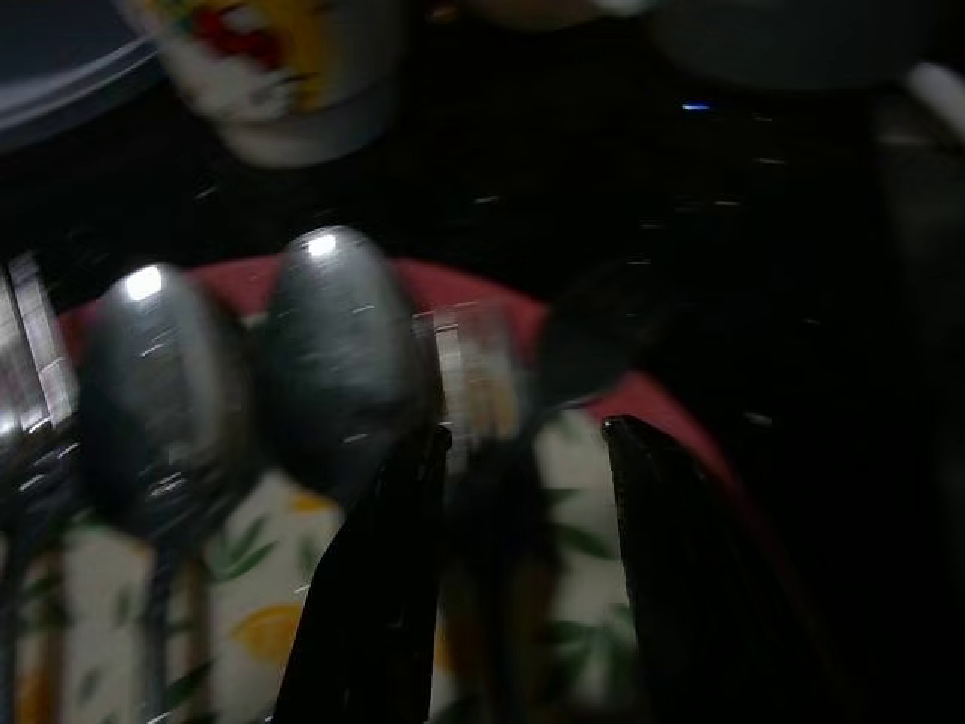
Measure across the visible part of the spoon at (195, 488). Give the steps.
Real span ≈ 3.3 cm
Opposite edges: (94, 500), (252, 482)
Span in the image = √((252 - 94)² + (500 - 482)²) = 159 px
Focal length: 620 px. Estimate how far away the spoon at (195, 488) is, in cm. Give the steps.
Depth = focal length · real span / span in the image = 620 · 3.3 / 159 = 12.9 cm
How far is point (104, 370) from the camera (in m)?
0.133
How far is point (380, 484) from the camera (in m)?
0.087
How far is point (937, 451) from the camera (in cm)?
14.1
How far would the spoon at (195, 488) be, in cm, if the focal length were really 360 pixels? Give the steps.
Depth = focal length · real span / span in the image = 360 · 3.3 / 159 = 7.5 cm
